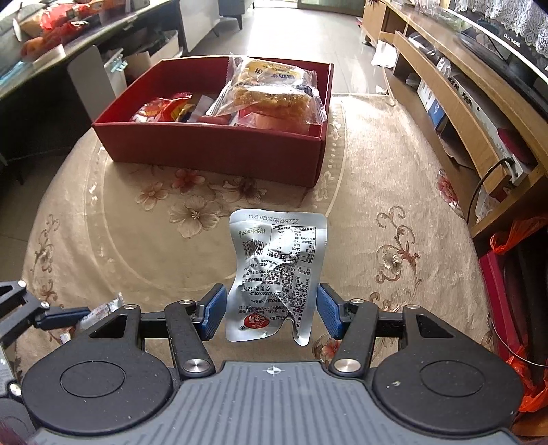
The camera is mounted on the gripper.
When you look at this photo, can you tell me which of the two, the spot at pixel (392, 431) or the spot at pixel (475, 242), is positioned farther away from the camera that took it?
The spot at pixel (475, 242).
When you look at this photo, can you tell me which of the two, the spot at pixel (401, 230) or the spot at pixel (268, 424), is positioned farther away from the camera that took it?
The spot at pixel (401, 230).
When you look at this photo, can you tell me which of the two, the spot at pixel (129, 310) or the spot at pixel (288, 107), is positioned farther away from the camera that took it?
The spot at pixel (288, 107).
